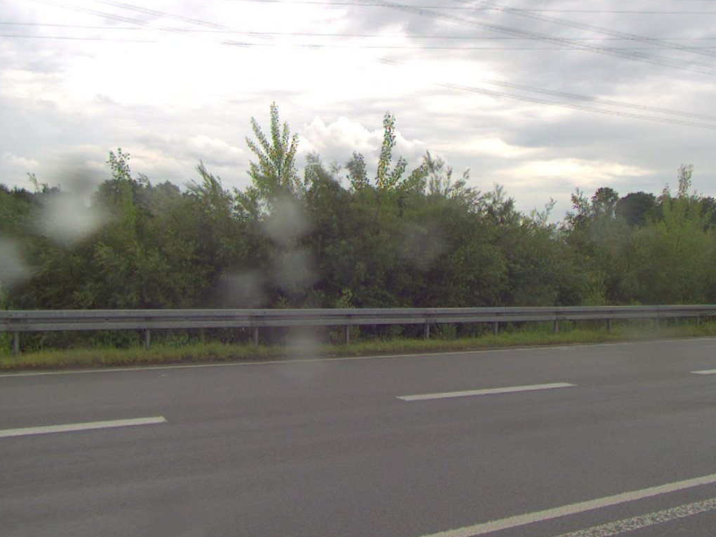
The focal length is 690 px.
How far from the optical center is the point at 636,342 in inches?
612

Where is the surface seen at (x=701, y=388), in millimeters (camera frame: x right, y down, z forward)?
(4551, 1525, 9393)

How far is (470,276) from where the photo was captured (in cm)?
2187

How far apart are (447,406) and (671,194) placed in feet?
73.0

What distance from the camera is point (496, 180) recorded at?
2246 cm

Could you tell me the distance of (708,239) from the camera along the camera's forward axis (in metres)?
30.0

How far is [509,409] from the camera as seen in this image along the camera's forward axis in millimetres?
7482

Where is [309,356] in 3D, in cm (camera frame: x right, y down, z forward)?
(-83, 140, 1146)

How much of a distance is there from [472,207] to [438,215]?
6.88ft

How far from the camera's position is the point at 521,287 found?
20903 millimetres

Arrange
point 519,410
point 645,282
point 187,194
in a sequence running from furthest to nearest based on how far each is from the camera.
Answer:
point 645,282 → point 187,194 → point 519,410

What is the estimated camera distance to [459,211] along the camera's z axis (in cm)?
2160

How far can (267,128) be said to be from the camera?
19845 mm

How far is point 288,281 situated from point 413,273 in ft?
12.6

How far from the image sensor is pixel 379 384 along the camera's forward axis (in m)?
8.82

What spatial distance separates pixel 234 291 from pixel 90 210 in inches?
197

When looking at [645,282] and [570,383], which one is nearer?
[570,383]

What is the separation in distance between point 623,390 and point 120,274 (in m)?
10.3

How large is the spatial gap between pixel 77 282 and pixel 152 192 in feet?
16.6

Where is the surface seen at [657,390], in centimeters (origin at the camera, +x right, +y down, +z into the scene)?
(383, 151, 901)

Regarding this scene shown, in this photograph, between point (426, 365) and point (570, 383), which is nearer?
point (570, 383)

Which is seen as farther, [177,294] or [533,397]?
[177,294]

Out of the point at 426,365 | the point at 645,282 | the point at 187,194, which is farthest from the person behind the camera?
the point at 645,282
